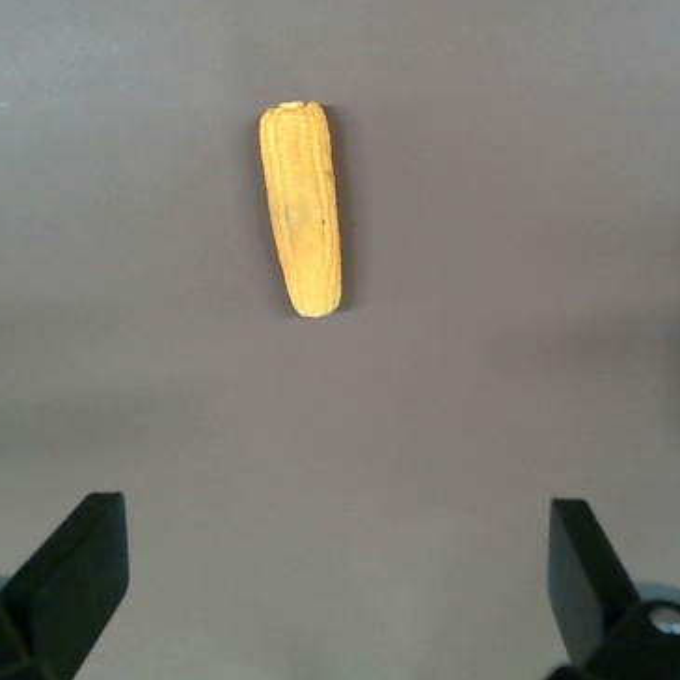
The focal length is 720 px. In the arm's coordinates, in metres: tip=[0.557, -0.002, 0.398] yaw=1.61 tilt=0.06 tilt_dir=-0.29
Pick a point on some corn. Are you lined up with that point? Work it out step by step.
Corn: pixel (295, 129)
Going straight down, the gripper lands at: (383, 239)
Offset right in the image ~ -0.059 m
Offset up in the image ~ 0.086 m
Image right, in the arm's axes = (cos(yaw), sin(yaw)) = (cos(1.61), sin(1.61)) = (-0.039, 0.999)
Image up, in the arm's axes = (-sin(yaw), cos(yaw)) = (-0.999, -0.039)
Move = offset right * image right + offset up * image up = -0.059 * (-0.039, 0.999) + 0.086 * (-0.999, -0.039) = (-0.084, -0.062) m
Target = tip + move = (0.557, -0.002) + (-0.084, -0.062) = (0.473, -0.064) m
Length of the move = sqrt((-0.084)**2 + (-0.062)**2) = 0.104 m
Lined up (within 0.02 m)? 0.104 >= 0.02, so no
